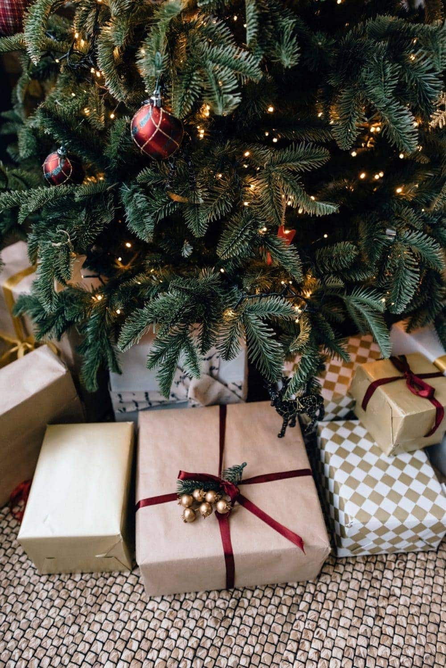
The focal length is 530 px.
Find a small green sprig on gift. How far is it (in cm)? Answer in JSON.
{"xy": [212, 484], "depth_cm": 92.7}
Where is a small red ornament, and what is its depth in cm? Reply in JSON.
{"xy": [156, 129], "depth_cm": 69.0}
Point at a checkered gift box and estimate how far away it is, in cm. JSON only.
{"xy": [342, 375], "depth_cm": 112.8}
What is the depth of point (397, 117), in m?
0.730
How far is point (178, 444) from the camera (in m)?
1.018
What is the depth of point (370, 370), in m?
1.042
